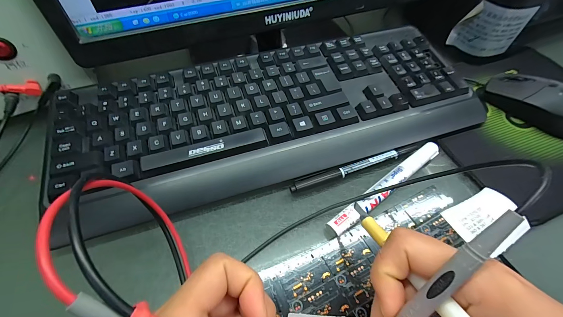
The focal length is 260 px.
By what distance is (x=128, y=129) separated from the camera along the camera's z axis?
0.246 meters

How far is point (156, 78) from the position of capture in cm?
27.7

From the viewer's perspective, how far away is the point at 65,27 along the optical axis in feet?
0.780

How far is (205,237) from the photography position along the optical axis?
0.224 m

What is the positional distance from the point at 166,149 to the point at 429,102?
27.3 centimetres

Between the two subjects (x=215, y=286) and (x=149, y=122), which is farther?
(x=149, y=122)

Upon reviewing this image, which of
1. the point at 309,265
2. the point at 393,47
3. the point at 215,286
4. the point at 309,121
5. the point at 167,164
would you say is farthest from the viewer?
the point at 393,47

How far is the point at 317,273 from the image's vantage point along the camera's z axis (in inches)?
7.73

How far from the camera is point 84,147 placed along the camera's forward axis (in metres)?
0.236

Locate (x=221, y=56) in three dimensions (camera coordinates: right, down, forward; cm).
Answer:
(-10.5, -17.8, 45.2)

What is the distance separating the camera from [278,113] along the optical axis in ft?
0.854

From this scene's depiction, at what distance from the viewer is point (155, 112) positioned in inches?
10.08

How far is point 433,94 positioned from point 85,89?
1.202 feet

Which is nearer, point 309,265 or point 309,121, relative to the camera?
point 309,265

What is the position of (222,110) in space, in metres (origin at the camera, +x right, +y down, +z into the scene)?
(-0.059, -0.048, 0.259)

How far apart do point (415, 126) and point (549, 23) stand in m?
0.397

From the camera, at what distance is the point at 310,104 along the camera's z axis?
0.877ft

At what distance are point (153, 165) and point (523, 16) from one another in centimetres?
44.4

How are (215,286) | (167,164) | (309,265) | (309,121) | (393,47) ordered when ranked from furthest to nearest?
(393,47) > (309,121) > (167,164) > (309,265) > (215,286)

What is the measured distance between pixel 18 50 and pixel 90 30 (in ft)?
0.251

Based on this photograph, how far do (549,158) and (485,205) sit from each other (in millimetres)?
122

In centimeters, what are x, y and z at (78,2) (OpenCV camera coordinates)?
(-17.6, -13.5, 22.6)

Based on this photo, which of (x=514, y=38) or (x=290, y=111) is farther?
(x=514, y=38)
